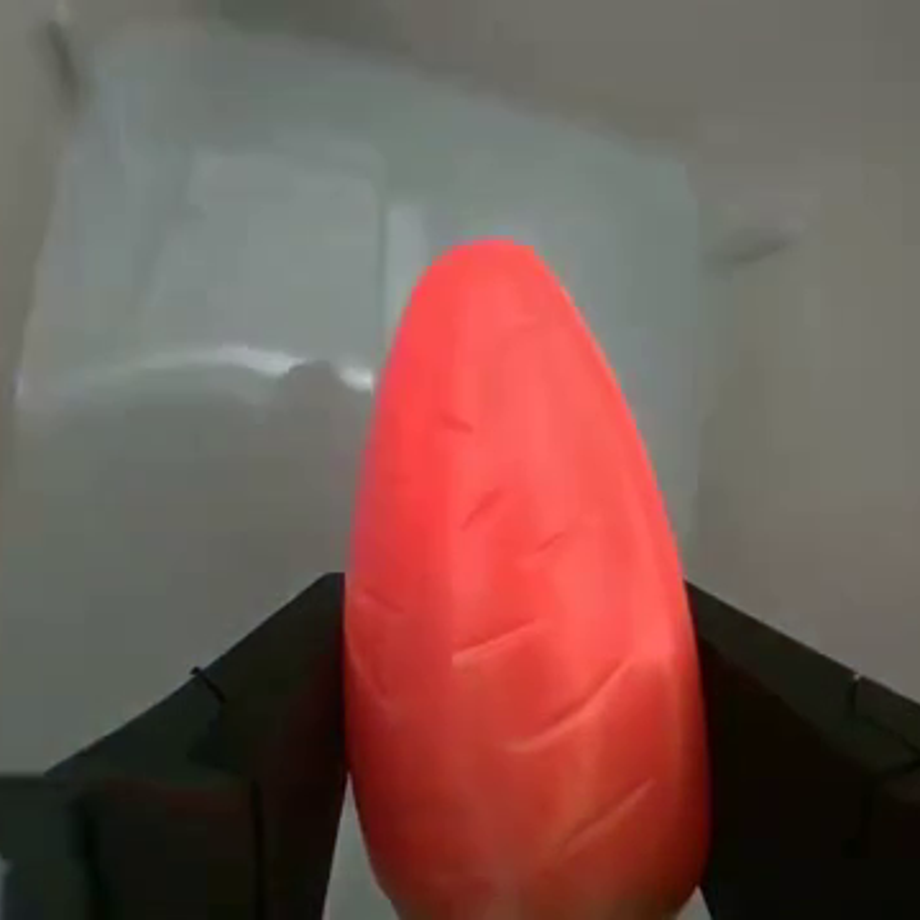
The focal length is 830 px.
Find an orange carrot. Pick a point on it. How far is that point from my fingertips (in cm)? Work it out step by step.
Where the fingertips would meet: pixel (494, 601), depth ≈ 10.9 cm
Orange carrot: pixel (530, 614), depth ≈ 8.1 cm
Ahead = object depth - fingertip depth = 8.1 - 10.9 = -2.8 cm
Right of the fingertips ≈ 0.1 cm
Down from the fingertips ≈ -0.3 cm
Distance = √(ahead² + right² + down²) = √((-2.8)² + 0.1² + (-0.3)²) = 2.8 cm
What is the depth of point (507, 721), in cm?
8.0
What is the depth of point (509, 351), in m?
0.089
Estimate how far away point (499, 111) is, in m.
0.153
